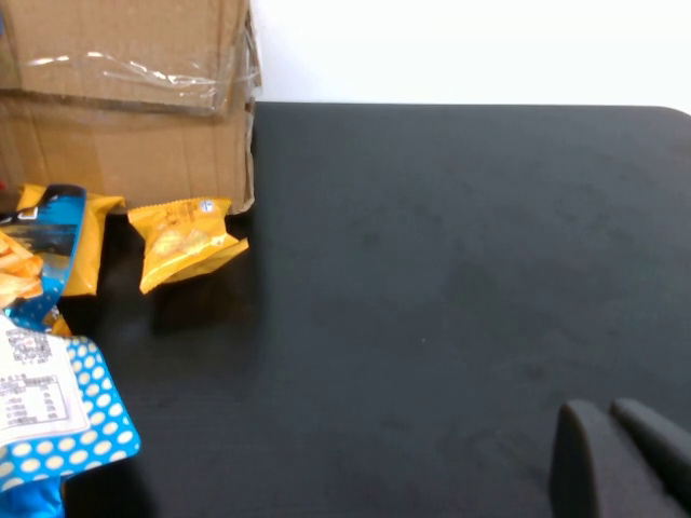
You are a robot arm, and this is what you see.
(1) Distance of the point at (42, 167) relative to the point at (607, 281) (centimeters)? Number only.
Solution: 40.2
(2) Distance of the point at (104, 182) relative to the point at (422, 489) (centimeters)? Number only.
Solution: 29.4
(3) Distance of the point at (527, 138) relative to the point at (211, 301) (centimeters)? Number only.
Solution: 35.8
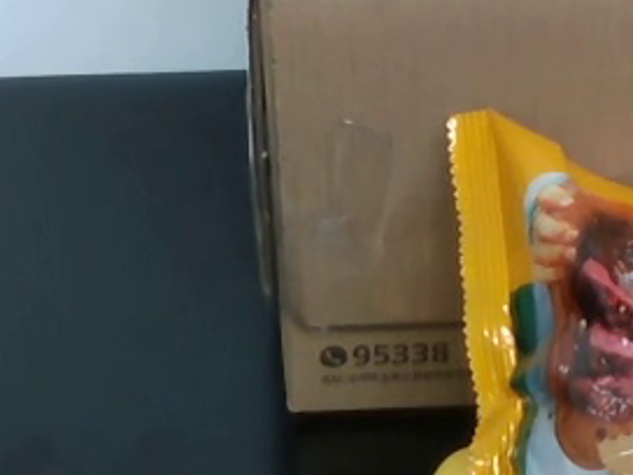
(4) Distance of the point at (436, 294) relative to the point at (59, 320) (centimeters)? Number only.
Solution: 14.9
(5) Distance of the point at (513, 431) relative to the point at (564, 352) (centimeters)? Number only.
Solution: 2.6
(6) Distance of the point at (624, 334) relative to the point at (161, 64) (centimeters)? Number only.
Solution: 34.3
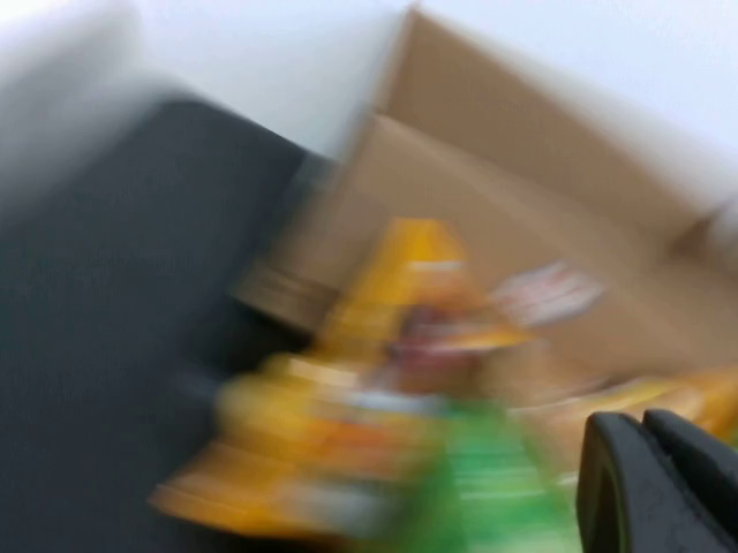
(7) Distance of the point at (183, 114) relative to the point at (517, 157) (centimeters)? Number only.
Solution: 27.1
(8) Distance of the point at (670, 519) relative to the point at (34, 319) (centimeters)? Number only.
Solution: 32.9
(9) Distance of the point at (58, 76) relative to the point at (280, 326) (centimeters)? Number only.
Solution: 28.1
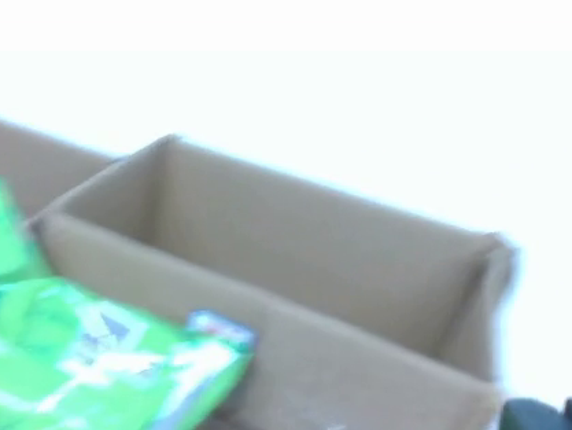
(10) Distance of the point at (497, 129) relative to the point at (430, 249) (centimeters)? Number only.
Solution: 10.0
(11) Distance of the point at (132, 81) relative to the point at (542, 63) (centimeters)? Number only.
Solution: 31.8
(12) Distance of the point at (41, 113) relative to the point at (317, 267) (centimeters)? Number only.
Solution: 28.2
